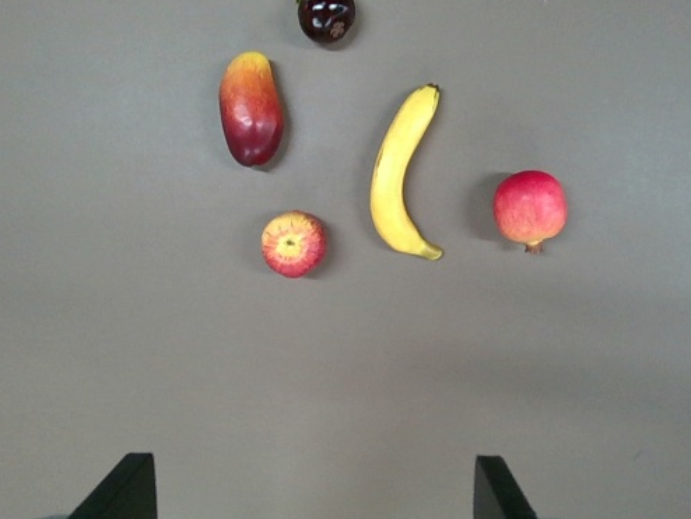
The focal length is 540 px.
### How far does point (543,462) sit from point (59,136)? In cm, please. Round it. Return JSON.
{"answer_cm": 71}

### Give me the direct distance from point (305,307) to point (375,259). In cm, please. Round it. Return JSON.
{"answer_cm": 10}

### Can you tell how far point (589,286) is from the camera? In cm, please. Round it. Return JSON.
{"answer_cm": 62}

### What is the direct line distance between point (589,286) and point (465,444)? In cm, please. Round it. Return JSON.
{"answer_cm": 24}

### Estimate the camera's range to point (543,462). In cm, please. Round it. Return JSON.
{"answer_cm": 65}

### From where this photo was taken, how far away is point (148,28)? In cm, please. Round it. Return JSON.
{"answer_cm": 63}

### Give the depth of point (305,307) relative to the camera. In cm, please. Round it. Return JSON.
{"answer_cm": 66}

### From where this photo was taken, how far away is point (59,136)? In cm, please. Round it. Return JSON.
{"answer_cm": 66}

